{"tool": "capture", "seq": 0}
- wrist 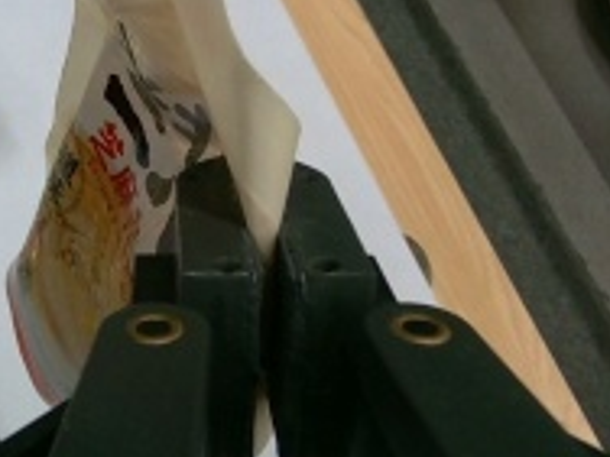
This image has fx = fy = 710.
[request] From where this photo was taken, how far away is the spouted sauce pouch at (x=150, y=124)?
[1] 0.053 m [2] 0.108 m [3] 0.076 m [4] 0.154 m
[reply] 2
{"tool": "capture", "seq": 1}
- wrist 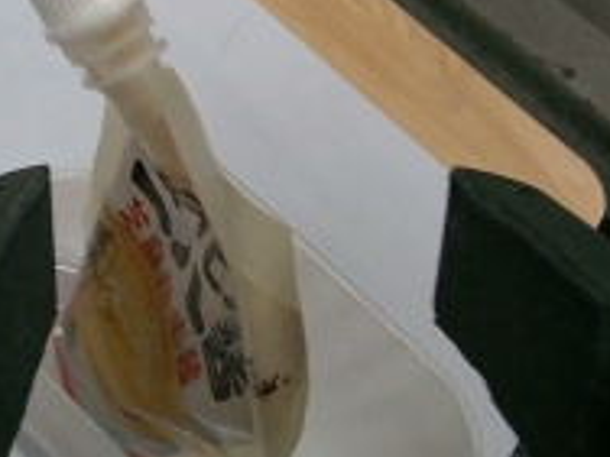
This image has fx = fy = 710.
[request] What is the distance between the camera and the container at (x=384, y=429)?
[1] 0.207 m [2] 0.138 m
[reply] 1
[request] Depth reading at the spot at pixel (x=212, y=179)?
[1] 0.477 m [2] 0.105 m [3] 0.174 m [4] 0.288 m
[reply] 2
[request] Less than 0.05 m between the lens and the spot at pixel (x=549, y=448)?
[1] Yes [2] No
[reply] 2
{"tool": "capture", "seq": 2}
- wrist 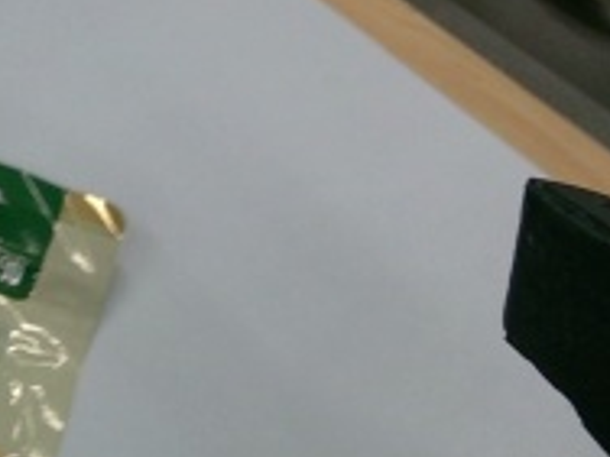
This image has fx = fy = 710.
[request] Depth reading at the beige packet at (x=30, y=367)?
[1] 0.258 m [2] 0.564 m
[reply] 1
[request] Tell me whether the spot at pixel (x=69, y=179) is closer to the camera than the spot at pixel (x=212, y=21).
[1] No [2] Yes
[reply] 2
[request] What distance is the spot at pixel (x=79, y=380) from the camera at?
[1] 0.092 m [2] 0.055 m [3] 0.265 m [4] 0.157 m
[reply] 3
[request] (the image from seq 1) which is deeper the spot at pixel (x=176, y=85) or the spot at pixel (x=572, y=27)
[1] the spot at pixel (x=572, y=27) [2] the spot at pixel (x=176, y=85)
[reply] 1
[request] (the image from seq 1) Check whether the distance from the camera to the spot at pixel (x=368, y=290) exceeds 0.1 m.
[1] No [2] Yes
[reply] 2
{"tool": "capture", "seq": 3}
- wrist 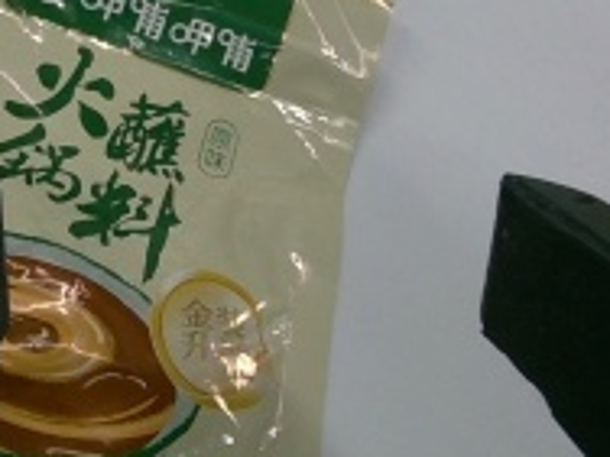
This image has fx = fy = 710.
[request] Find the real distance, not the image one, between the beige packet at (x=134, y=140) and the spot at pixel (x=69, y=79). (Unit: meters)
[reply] 0.023 m
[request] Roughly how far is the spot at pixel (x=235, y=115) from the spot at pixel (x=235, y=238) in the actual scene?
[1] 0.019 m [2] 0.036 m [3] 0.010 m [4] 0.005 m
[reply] 2
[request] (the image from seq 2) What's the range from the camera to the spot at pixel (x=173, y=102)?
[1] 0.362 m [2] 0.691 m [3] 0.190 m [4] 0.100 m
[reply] 1
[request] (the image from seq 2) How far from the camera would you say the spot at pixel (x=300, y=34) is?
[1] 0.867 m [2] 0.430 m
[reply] 2
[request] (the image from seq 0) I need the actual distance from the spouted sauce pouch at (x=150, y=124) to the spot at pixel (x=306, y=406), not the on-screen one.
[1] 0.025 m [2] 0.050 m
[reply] 2
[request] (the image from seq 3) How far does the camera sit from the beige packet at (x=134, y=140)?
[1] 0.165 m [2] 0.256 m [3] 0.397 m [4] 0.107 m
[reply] 1
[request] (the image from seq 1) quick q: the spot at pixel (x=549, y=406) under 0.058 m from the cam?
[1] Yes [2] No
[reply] 2
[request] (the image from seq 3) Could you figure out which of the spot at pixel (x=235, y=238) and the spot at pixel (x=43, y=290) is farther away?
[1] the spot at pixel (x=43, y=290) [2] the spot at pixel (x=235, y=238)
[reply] 2
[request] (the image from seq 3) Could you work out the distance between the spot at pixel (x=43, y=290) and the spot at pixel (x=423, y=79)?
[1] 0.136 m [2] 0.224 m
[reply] 1
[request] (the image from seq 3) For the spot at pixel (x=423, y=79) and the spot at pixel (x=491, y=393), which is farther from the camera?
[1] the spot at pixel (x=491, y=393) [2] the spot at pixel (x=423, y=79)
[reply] 2
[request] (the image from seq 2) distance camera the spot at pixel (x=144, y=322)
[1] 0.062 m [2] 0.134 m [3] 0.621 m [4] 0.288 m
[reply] 4
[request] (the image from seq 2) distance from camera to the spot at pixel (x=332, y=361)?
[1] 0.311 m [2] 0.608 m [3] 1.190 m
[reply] 1
